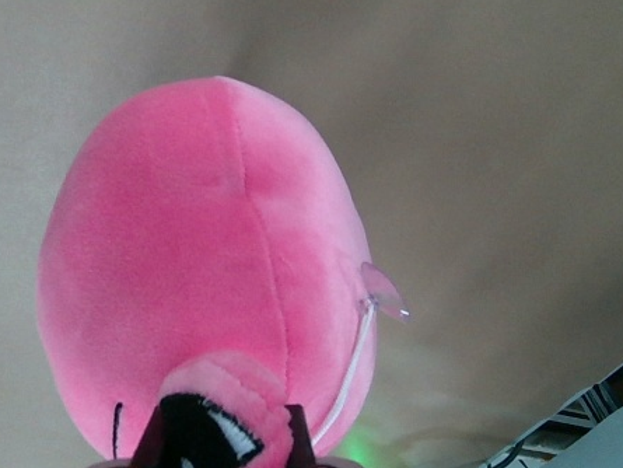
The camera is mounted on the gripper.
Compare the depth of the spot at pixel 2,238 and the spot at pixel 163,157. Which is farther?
I'd go with the spot at pixel 2,238.

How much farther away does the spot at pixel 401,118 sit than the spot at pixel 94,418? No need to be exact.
14 inches farther.

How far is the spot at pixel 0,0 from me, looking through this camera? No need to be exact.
Maybe 15 inches.

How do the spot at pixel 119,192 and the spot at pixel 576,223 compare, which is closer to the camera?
The spot at pixel 119,192 sits closer.

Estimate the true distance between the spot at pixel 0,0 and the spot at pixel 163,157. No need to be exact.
Approximately 12 inches.

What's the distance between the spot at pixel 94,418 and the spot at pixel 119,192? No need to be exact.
3 inches or so.

